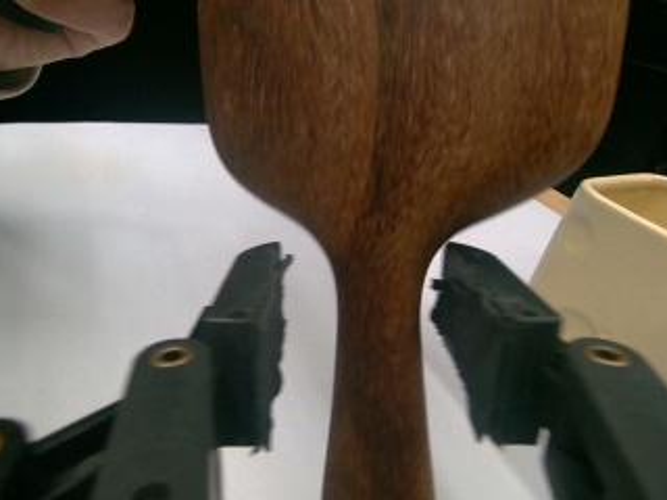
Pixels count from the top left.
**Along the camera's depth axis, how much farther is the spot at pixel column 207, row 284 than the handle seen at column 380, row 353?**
19.5 cm.

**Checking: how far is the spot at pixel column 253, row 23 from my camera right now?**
7.7 cm.

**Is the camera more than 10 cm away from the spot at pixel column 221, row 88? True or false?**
False.

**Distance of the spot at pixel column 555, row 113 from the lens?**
8.1 cm.

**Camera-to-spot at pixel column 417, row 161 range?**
8.2 cm.

